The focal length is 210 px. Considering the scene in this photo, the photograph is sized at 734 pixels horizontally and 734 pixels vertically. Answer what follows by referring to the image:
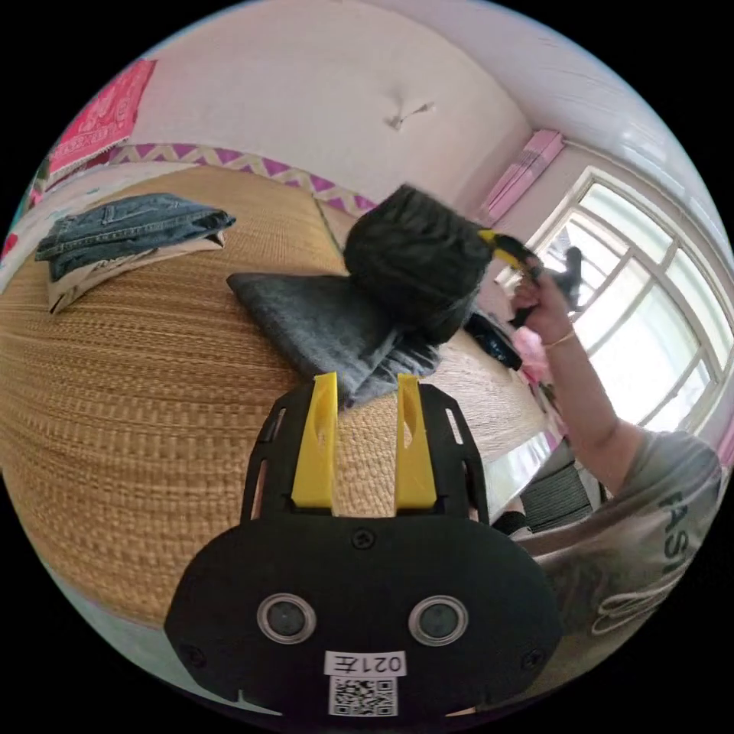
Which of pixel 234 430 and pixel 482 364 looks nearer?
pixel 234 430

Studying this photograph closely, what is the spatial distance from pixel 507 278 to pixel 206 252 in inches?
107.96

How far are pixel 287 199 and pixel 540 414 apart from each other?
2.230m

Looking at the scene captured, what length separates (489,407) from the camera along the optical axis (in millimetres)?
721

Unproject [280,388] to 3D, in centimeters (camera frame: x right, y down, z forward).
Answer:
(-13.9, 2.3, 31.8)

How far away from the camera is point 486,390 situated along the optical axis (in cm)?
80.0

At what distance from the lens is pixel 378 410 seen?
404mm

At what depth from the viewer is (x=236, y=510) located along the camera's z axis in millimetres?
185

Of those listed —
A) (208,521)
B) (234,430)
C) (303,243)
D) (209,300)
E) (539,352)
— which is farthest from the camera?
(539,352)

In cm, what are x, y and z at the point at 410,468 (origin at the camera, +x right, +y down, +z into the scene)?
(1.4, 3.3, 7.2)

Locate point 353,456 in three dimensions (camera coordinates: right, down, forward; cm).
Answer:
(-2.5, 12.7, 31.7)

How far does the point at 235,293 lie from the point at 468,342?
1028 millimetres

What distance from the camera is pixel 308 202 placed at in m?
1.365

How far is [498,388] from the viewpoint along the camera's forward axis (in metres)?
0.899

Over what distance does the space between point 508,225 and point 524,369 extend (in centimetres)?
191.8

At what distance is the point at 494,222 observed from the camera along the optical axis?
2054 mm

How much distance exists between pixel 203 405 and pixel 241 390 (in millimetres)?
60

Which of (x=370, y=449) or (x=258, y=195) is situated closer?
(x=370, y=449)

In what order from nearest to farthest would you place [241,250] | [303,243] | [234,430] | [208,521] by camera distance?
[208,521] < [234,430] < [241,250] < [303,243]

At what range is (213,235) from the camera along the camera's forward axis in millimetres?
412

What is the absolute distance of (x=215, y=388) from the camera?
0.260 m

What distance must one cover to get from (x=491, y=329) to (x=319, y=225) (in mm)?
1158

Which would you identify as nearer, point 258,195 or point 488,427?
point 488,427
